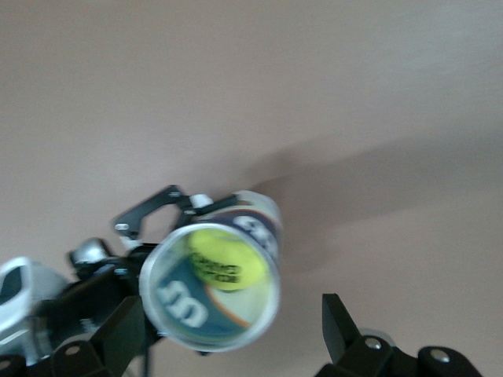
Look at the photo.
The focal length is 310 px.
How far is the yellow tennis ball @ (225, 259) laterally from where the fingertips are (centimetres)? Number only. Use signs: + is right.
Answer: -0.8
Moving forward 10cm along where it's aimed, does the hand stay short of the yellow tennis ball @ (225, 259)? Answer yes or no.
Answer: No.
Which way should you move, and how far in each direction, so you point directly at the can @ (177, 302) (centimetres)? Number only. Positive means right and down.
Answer: (-4.0, +2.0)
In the camera on the hand, the yellow tennis ball @ (225, 259) is how much up or down from the gripper center line (centimetres)? Number only. Count down as positive.
Answer: -0.6
